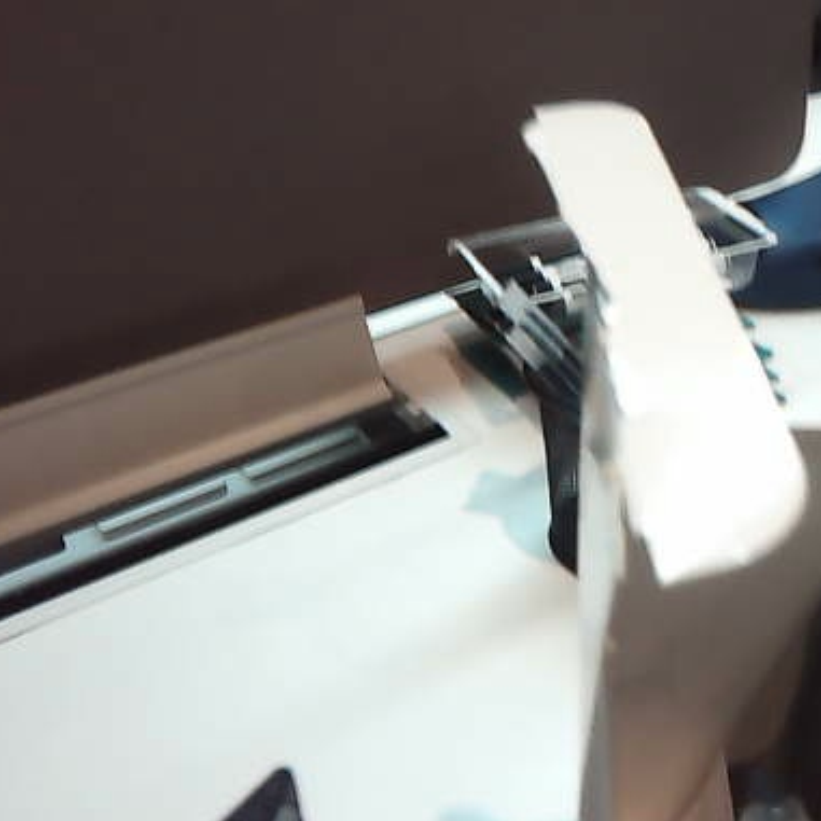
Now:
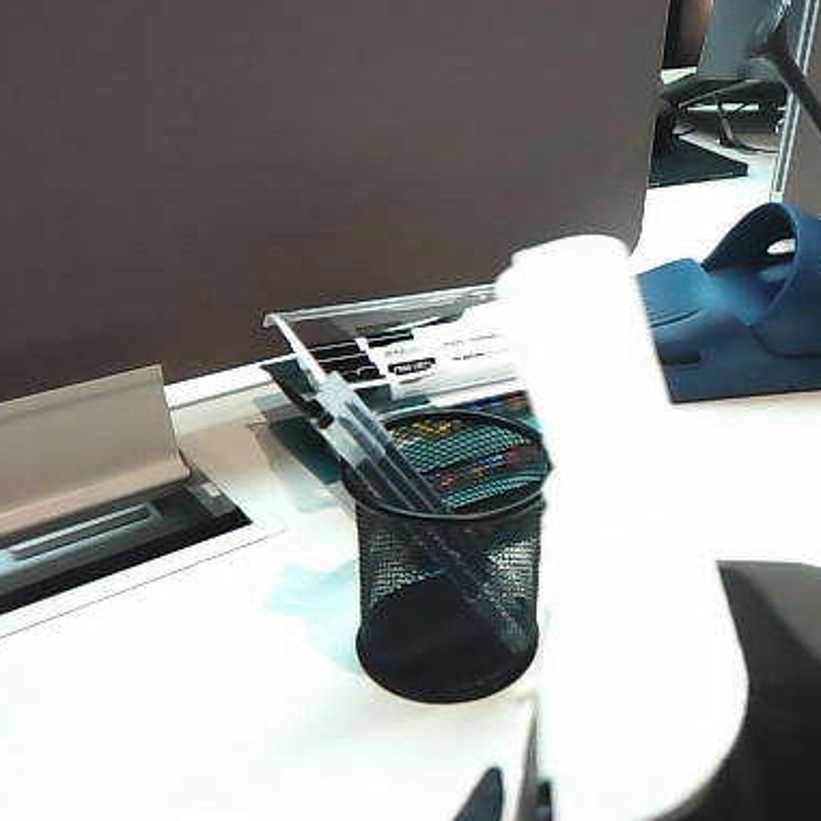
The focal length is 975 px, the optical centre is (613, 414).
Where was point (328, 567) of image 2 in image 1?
[519, 473]
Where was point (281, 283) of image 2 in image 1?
[458, 215]
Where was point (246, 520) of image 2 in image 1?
[443, 432]
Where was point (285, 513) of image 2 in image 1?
[477, 427]
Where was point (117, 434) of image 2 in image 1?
[327, 362]
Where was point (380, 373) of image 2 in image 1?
[554, 290]
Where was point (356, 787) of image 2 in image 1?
[556, 660]
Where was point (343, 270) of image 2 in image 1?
[513, 198]
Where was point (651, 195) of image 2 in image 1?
[814, 97]
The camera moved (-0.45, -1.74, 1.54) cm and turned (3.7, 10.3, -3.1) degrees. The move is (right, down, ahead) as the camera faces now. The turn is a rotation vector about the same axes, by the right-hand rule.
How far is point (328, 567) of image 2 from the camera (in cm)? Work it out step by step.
Match in image 1: (519, 473)
Lens distortion: small
With the camera's turn undone = (519, 473) rotated by (-3.7, -10.3, 3.1) degrees = (331, 530)
Parallax in y = 530 − 567 = -37 px
Pixels from centre = 530 − 414 = 116 px
Depth = (focal length × move down − pixels from centre × move ahead) / parallax = (975 × (-1.74) − 116 × 1.54) / (-37) = (-1696.5 − 178.64) / (-37) = -1875.14 / (-37) = 50.7 cm
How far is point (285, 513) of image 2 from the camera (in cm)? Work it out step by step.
Match in image 1: (477, 427)
Lens distortion: small
With the camera's turn undone = (477, 427) rotated by (-3.7, -10.3, 3.1) degrees = (289, 480)
Parallax in y = 480 − 513 = -33 px
Pixels from centre = 480 − 414 = 66 px
Depth = (focal length × move down − pixels from centre × move ahead) / parallax = (975 × (-1.74) − 66 × 1.54) / (-33) = (-1696.5 − 101.64) / (-33) = -1798.14 / (-33) = 54.5 cm
